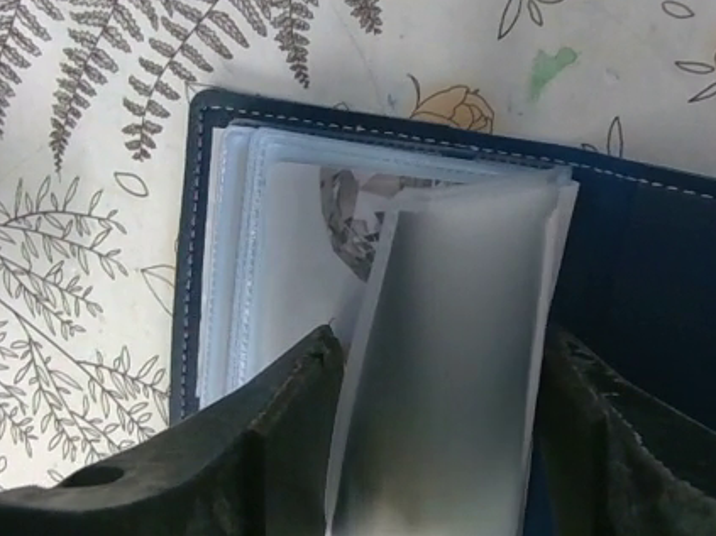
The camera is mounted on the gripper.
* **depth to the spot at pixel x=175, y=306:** 7.1 inches
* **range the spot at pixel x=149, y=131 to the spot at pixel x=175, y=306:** 1.6 inches
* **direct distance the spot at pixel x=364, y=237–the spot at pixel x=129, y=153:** 2.5 inches
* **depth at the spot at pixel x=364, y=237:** 5.8 inches
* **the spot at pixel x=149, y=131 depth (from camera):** 6.8 inches
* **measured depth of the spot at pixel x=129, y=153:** 6.9 inches
